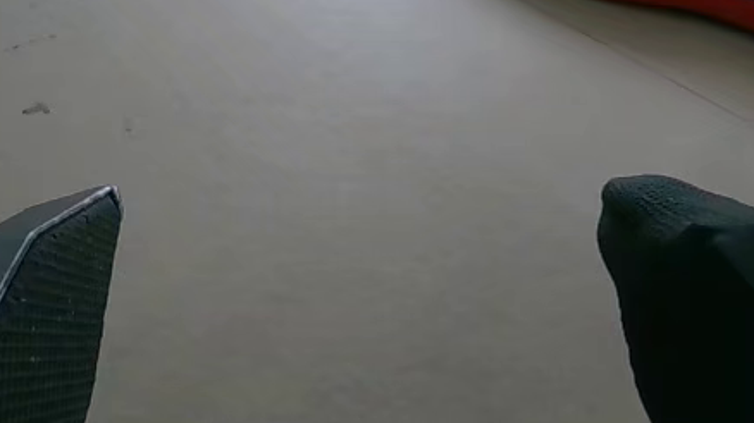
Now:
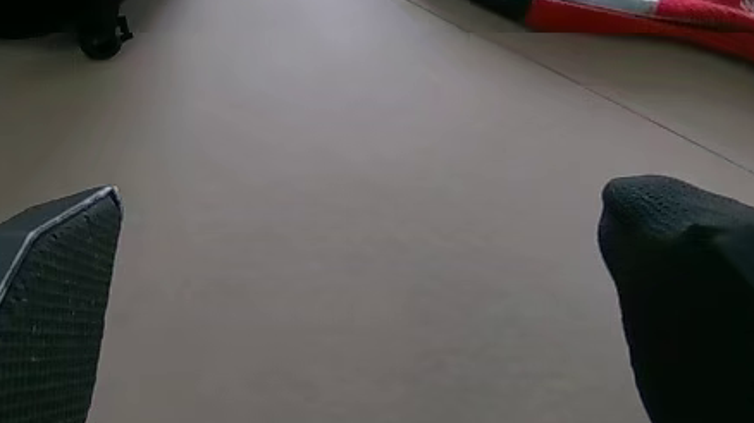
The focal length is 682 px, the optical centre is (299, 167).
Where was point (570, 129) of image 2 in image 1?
[578, 65]
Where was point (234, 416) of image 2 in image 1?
[245, 246]
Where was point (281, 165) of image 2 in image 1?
[303, 66]
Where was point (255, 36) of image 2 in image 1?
out of view
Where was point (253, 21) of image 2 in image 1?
out of view
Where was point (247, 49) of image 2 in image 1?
out of view
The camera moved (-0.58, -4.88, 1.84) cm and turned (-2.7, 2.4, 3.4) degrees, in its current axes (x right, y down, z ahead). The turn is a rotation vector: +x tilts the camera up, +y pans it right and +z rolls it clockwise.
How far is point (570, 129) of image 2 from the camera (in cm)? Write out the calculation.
In image 1: (578, 65)
Lens distortion: small
With the camera's turn undone = (578, 65) rotated by (2.7, -2.4, -3.4) degrees = (540, 18)
Disparity in y = 18 - 129 = -111 px
Pixels from centre = 18 - 167 = -149 px
Depth = (focal length * move down - pixels from centre * move ahead) / disparity = (682 * (-4.88) - (-149) * 1.84) / (-111) = (-3328.16 - (-274.16)) / (-111) = -3054 / (-111) = 27.5 cm
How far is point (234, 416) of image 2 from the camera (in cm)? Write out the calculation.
In image 1: (245, 246)
Lens distortion: small
With the camera's turn undone = (245, 246) rotated by (2.7, -2.4, -3.4) degrees = (220, 218)
Disparity in y = 218 - 416 = -198 px
Pixels from centre = 218 - 167 = 51 px
Depth = (focal length * move down - pixels from centre * move ahead) / disparity = (682 * (-4.88) - 51 * 1.84) / (-198) = (-3328.16 - 93.84) / (-198) = -3422 / (-198) = 17.3 cm
